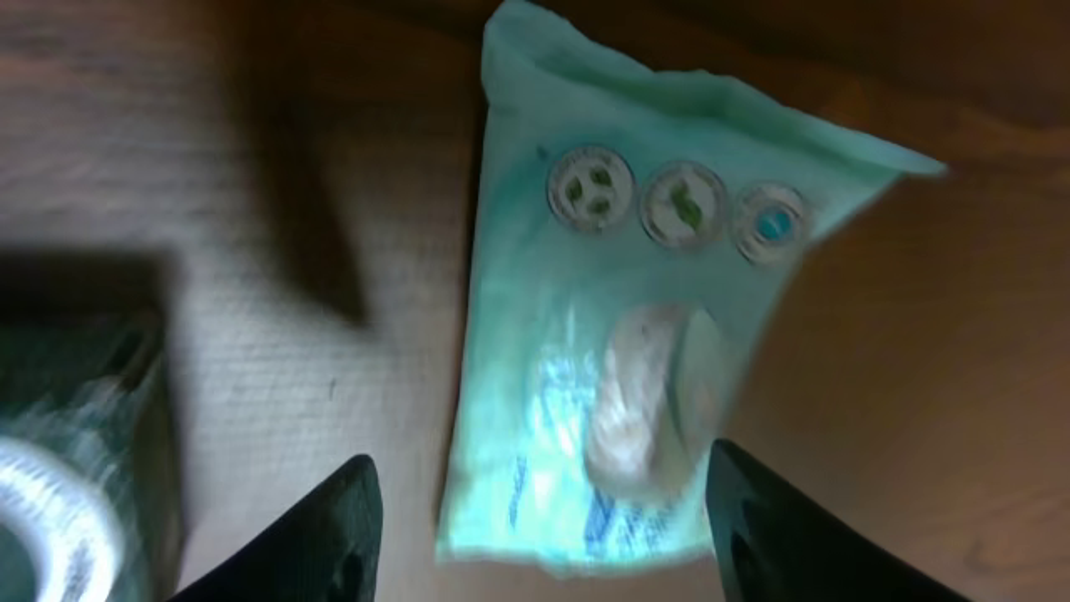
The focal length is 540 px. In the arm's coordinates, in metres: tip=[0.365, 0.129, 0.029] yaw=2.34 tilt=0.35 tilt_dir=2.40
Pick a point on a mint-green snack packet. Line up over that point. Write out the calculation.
Mint-green snack packet: at (666, 184)
Going straight down, the gripper lands at: (484, 405)
Gap right in the image ~ 0.037 m
Gap up in the image ~ 0.047 m
Image right, in the arm's axes = (cos(yaw), sin(yaw)) = (cos(2.34), sin(2.34)) = (-0.696, 0.718)
Image up, in the arm's axes = (-sin(yaw), cos(yaw)) = (-0.718, -0.696)
Move = gap right * image right + gap up * image up = 0.037 * (-0.696, 0.718) + 0.047 * (-0.718, -0.696) = (-0.059, -0.006) m
Goal = tip + move = (0.365, 0.129) + (-0.059, -0.006) = (0.306, 0.123) m
Distance to move = sqrt((-0.059)**2 + (-0.006)**2) = 0.059 m
Lined up before moving (within 0.02 m)? 0.059 >= 0.02, so no
